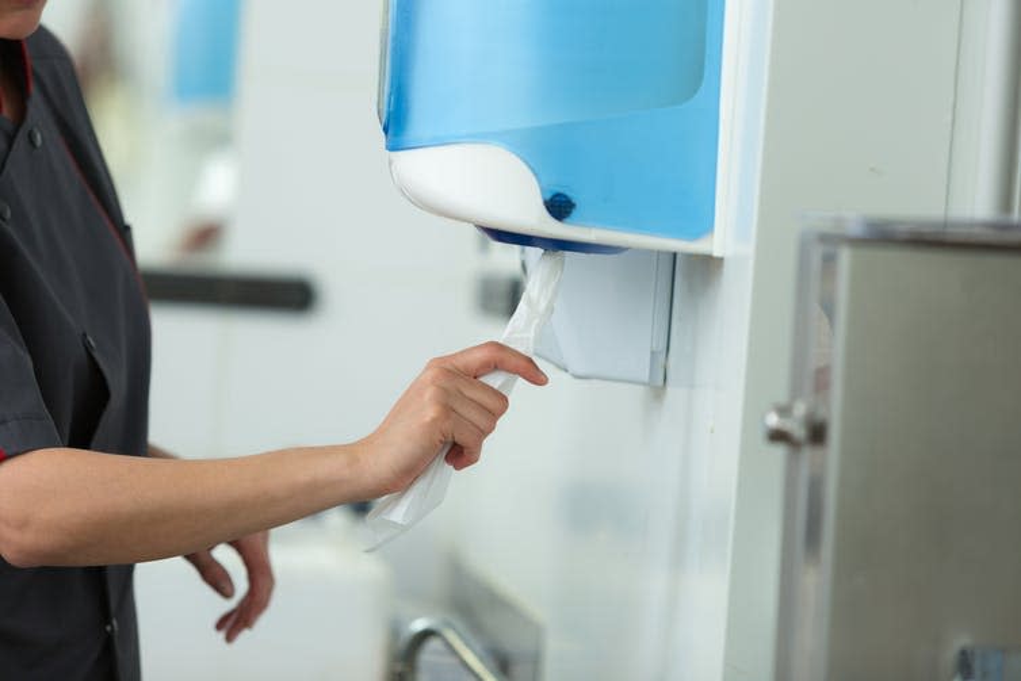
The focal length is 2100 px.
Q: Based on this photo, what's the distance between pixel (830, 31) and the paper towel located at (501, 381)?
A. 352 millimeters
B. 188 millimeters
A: A
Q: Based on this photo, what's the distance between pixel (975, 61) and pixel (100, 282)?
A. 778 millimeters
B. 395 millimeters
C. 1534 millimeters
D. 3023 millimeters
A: A
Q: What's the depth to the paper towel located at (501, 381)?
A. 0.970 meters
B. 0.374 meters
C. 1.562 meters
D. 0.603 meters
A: C
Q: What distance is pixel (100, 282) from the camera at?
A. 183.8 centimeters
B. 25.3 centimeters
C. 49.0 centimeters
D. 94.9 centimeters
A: A
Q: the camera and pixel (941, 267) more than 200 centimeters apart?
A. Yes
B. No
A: B
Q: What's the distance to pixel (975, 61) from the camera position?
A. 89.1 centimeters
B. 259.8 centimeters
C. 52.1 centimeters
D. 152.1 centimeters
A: D
